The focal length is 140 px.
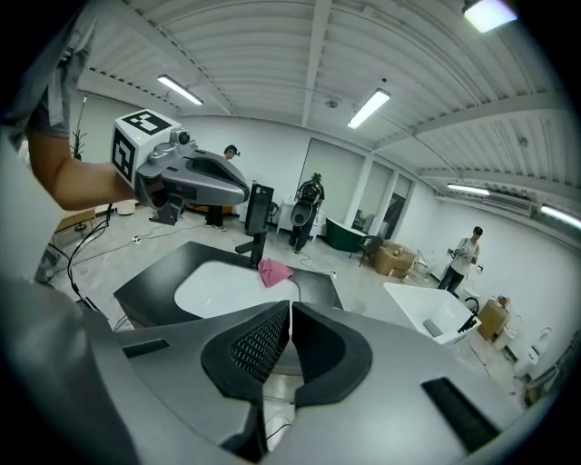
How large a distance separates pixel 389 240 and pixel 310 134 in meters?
4.134

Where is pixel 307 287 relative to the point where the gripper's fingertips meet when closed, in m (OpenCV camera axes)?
(0.078, 0.187, 0.485)

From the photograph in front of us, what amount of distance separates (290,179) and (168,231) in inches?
116.69

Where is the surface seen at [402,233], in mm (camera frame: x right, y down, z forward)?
(3649, -8, 3786)

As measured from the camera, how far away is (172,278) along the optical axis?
39.9 centimetres

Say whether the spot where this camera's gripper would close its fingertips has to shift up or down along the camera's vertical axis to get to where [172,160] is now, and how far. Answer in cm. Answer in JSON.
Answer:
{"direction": "up", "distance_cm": 14.5}

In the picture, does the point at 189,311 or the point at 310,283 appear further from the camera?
the point at 310,283

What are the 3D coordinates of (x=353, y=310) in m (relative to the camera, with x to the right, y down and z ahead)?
(0.816, 0.999, 1.579)

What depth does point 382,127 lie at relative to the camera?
80.66 inches

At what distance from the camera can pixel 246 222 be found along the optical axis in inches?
111.14

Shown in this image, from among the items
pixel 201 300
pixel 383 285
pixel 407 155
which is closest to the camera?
pixel 201 300

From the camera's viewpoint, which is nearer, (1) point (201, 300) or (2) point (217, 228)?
(1) point (201, 300)

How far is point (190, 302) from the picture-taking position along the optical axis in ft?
1.161

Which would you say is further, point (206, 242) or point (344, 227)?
point (344, 227)

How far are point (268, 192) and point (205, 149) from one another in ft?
8.389

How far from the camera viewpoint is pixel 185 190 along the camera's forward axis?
0.430 feet

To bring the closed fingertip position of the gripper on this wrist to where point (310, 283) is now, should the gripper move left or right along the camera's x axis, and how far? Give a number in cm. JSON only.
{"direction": "right", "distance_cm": 9.4}

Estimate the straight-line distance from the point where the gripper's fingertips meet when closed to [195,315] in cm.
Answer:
38.6

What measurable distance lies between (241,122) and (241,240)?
3.096 meters

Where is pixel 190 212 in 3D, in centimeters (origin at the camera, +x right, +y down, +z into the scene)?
(-253.1, -52.9, 295.6)

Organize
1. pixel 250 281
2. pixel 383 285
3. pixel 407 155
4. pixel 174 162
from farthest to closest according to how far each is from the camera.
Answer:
pixel 407 155, pixel 383 285, pixel 250 281, pixel 174 162

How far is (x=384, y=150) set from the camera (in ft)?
9.410

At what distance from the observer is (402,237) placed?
12.533ft

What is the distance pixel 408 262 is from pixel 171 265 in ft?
12.288

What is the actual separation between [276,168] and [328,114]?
1.745 meters

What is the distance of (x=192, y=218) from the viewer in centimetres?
273.4

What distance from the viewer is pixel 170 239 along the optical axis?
72.28 inches
